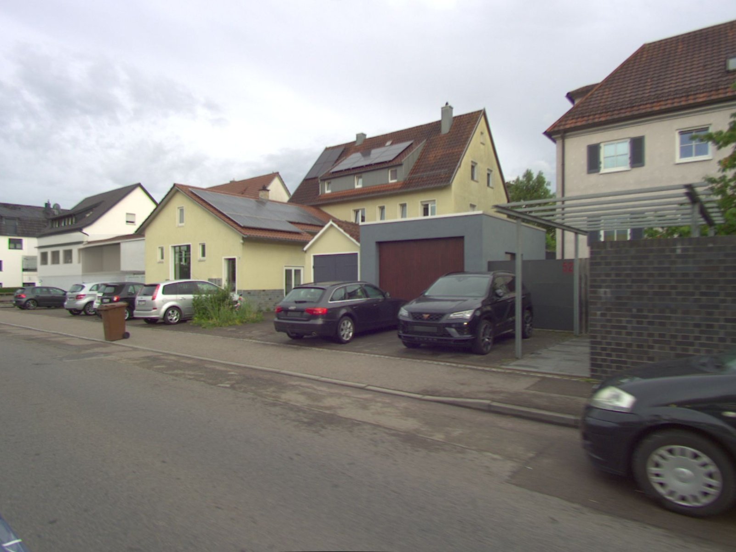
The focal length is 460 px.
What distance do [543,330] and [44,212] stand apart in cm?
7157

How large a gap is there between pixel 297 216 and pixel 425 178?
25.8 feet

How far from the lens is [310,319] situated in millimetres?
10353

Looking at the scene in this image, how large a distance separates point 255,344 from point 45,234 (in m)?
52.9

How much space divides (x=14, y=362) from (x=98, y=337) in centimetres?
483

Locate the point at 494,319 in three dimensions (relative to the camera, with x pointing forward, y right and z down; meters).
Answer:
(9.43, 2.53, 0.85)

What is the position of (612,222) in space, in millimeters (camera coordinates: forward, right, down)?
(11653, 5985, -1272)

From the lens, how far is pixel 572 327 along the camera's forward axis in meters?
12.6

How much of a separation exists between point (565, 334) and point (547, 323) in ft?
4.50

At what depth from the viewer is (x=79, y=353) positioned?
10024 mm

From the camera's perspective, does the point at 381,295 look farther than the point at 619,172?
No

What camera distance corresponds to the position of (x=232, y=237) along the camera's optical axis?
834 inches

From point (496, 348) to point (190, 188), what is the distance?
748 inches

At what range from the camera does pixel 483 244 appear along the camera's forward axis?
13.4 meters

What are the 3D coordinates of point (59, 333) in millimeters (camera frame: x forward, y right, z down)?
(14736, -10324, 1857)

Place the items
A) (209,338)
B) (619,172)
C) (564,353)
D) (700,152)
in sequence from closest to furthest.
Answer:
1. (564,353)
2. (209,338)
3. (619,172)
4. (700,152)

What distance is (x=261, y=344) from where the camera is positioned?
1064 centimetres

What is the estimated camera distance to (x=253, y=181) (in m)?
45.2

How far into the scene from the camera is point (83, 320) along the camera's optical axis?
18029 mm

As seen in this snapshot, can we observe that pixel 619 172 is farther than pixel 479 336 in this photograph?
Yes

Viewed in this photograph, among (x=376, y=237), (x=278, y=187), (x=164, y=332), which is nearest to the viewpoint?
(x=164, y=332)

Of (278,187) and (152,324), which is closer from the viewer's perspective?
(152,324)

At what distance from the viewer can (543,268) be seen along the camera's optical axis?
12794mm
